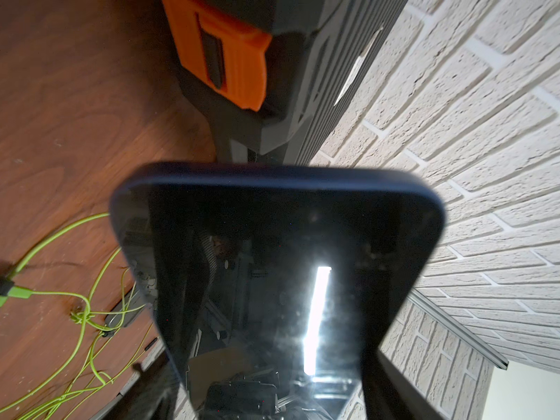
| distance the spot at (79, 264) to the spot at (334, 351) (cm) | 18.9 |
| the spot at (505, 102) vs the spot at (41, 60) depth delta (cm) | 23.4 |
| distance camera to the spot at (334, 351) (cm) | 7.5 |
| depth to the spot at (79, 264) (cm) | 16.7 |
